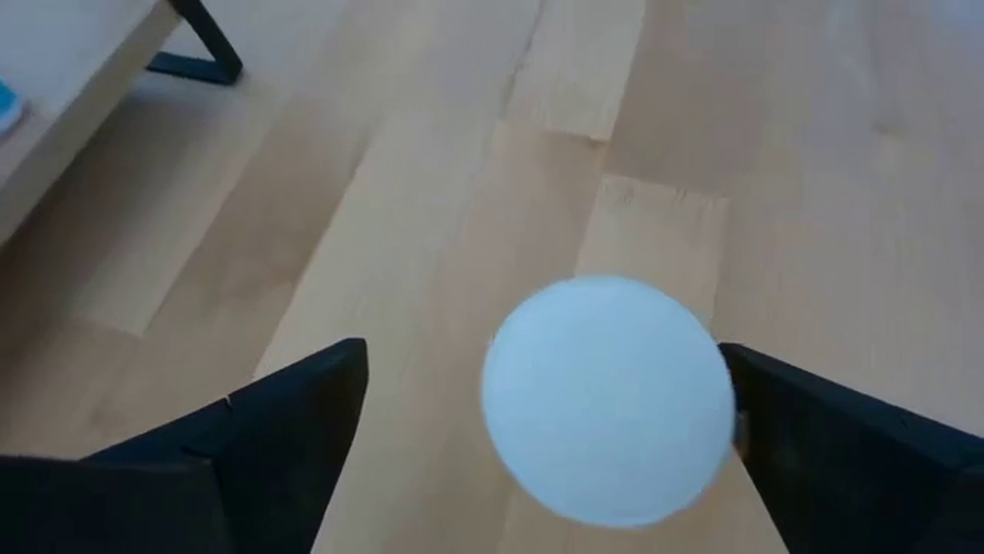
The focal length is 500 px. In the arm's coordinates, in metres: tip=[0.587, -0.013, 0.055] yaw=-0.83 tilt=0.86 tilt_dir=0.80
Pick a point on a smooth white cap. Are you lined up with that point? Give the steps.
Smooth white cap: pixel (609, 394)
Spot straight below the gripper: (542, 369)
Offset right in the picture ≈ 0.011 m
Offset up in the picture ≈ -0.012 m
Picture right, in the arm's axes = (cos(yaw), sin(yaw)) = (cos(-0.83), sin(-0.83)) = (0.675, -0.738)
Picture up, in the arm's axes = (-sin(yaw), cos(yaw)) = (0.738, 0.675)
Move = offset right * picture right + offset up * picture up = 0.011 * (0.675, -0.738) + (-0.012) * (0.738, 0.675) = (-0.001, -0.016) m
Goal = tip + move = (0.587, -0.013) + (-0.001, -0.016) = (0.586, -0.029) m
Length of the move = sqrt((-0.001)^2 + (-0.016)^2) = 0.016 m
Lined up (within 0.02 m)? 0.016 < 0.02, so yes
